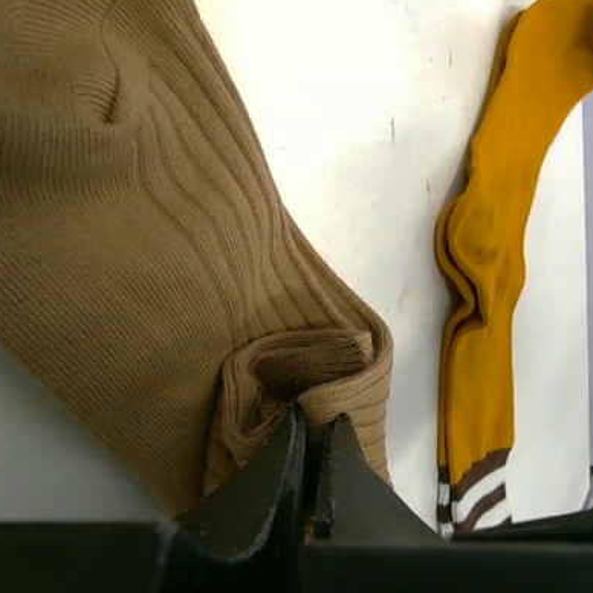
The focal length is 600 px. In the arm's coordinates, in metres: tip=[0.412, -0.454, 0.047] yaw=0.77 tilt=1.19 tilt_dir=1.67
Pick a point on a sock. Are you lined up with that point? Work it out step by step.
Sock: pixel (60, 155)
Where the gripper would land if lowered vertically: (252, 415)
Gap right in the image ≈ -0.055 m
Gap up in the image ≈ 0.056 m
Image right, in the arm's axes = (cos(yaw), sin(yaw)) = (cos(0.77), sin(0.77)) = (0.718, 0.696)
Image up, in the arm's axes = (-sin(yaw), cos(yaw)) = (-0.696, 0.718)
Move = gap right × image right + gap up × image up = -0.055 × (0.718, 0.696) + 0.056 × (-0.696, 0.718) = (-0.078, 0.002) m
New position = tip + move = (0.412, -0.454) + (-0.078, 0.002) = (0.334, -0.452) m
Distance to move = √((-0.078)² + 0.002²) = 0.078 m
Lined up (within 0.02 m)? 0.078 ≥ 0.02, so no
